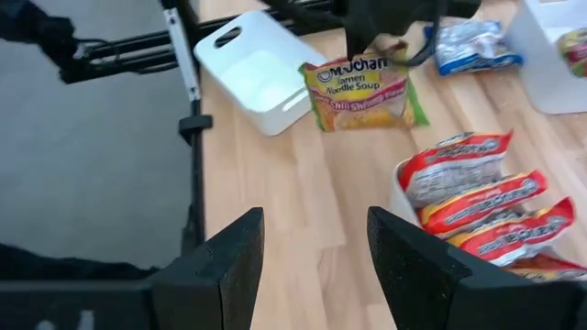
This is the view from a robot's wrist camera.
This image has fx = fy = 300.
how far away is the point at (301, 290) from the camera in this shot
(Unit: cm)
38
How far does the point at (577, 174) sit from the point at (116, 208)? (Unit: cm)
159
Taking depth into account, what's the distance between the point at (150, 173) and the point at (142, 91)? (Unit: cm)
56
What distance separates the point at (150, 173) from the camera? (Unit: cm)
147
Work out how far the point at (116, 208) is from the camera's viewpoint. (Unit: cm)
140
